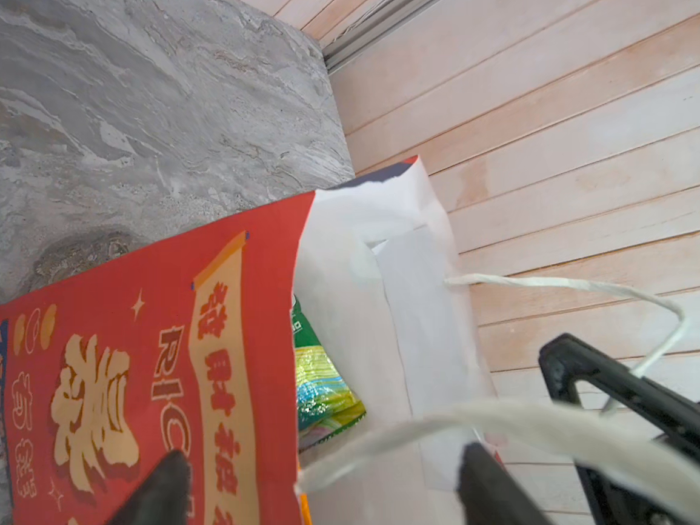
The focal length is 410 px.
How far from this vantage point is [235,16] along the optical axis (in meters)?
0.533

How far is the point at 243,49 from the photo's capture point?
53.3cm

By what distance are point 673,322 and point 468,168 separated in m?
0.338

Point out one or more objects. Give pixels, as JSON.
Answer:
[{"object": "white cord handle", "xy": [540, 422]}]

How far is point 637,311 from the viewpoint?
1.968 feet

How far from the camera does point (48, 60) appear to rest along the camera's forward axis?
0.321 meters

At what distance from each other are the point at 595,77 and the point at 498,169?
16.8 cm

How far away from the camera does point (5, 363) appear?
0.230 meters

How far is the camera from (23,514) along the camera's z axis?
8.61 inches

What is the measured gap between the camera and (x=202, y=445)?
128 mm

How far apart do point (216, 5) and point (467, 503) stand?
0.586m

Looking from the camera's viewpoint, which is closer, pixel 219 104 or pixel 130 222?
pixel 130 222

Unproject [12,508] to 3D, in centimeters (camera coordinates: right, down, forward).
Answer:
(-21.4, 14.5, 25.3)

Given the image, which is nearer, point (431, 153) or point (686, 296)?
point (686, 296)

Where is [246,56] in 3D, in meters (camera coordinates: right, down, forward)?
(-0.143, -0.265, 0.535)

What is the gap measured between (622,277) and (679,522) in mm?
510

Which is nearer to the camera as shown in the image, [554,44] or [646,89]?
[646,89]

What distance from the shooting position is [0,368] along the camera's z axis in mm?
236
